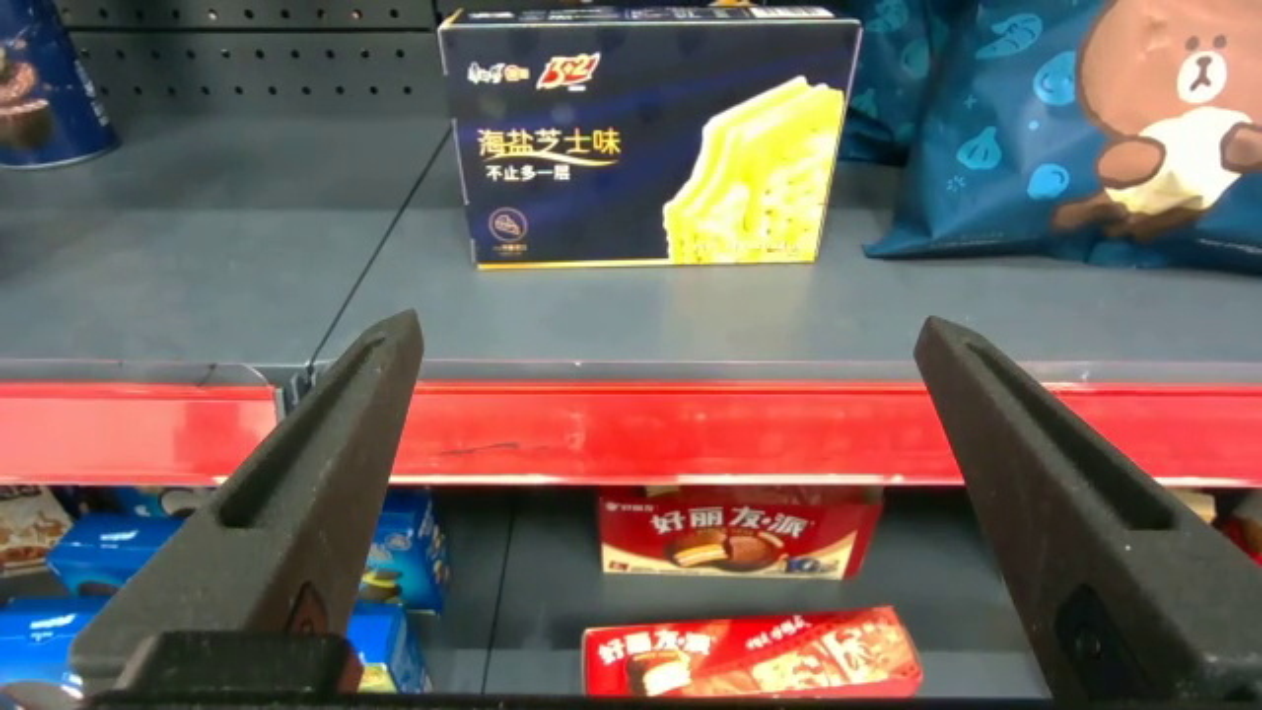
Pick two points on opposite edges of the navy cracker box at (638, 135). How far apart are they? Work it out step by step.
Real span ≈ 16.5 cm
Endpoints: (454, 139), (840, 131)
Span in the image = √((840 - 454)² + (139 - 131)²) = 386 px
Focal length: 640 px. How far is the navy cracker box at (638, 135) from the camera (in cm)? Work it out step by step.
Depth = focal length × real span / span in the image = 640 × 16.5 / 386 = 27.4 cm
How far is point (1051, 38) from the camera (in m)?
0.26
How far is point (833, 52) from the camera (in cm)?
25.6
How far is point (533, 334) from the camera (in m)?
0.27
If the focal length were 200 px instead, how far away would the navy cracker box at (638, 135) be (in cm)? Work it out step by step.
Depth = focal length × real span / span in the image = 200 × 16.5 / 386 = 8.5 cm
